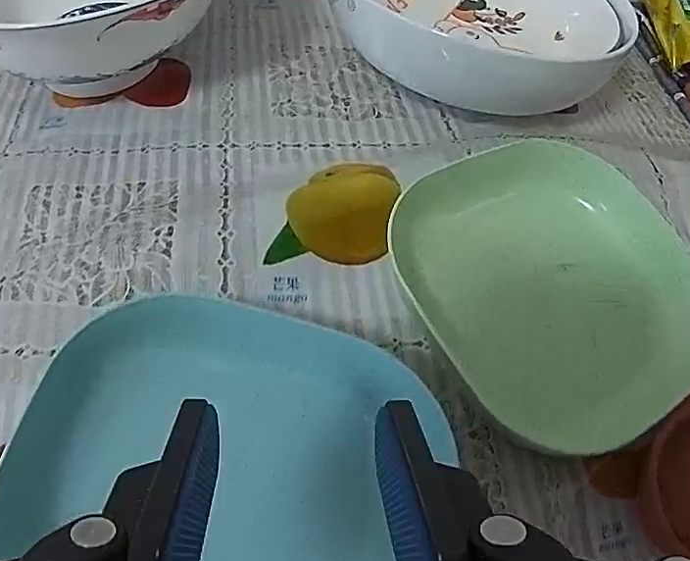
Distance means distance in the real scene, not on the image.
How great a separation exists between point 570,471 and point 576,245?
0.386 ft

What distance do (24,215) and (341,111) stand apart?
178 mm

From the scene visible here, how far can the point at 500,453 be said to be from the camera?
22.7 cm

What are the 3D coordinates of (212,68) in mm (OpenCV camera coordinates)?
(-79, -128, 341)

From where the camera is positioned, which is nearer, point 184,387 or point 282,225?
point 184,387

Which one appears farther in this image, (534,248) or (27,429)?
(534,248)

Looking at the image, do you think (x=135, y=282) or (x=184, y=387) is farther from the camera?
(x=135, y=282)

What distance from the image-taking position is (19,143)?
28.9 cm

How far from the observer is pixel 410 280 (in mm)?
252

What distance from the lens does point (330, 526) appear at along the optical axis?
0.195m

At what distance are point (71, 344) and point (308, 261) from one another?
0.360ft

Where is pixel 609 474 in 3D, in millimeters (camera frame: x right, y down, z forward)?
(111, 80, 226)

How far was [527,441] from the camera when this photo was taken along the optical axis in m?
0.205

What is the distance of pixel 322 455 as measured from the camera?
207 millimetres

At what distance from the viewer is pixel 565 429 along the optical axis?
234mm

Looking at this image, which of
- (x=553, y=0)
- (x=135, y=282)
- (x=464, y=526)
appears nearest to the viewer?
(x=464, y=526)

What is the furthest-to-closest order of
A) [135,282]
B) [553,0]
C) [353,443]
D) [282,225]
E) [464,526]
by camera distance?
1. [553,0]
2. [282,225]
3. [135,282]
4. [353,443]
5. [464,526]

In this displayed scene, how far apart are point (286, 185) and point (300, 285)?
5.6 cm

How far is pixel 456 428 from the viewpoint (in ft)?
0.759

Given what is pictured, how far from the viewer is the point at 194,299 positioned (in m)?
0.209

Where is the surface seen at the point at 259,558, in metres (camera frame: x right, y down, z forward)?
(-0.028, 0.094, 0.188)

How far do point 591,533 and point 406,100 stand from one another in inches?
9.96

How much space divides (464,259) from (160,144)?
16.4 cm
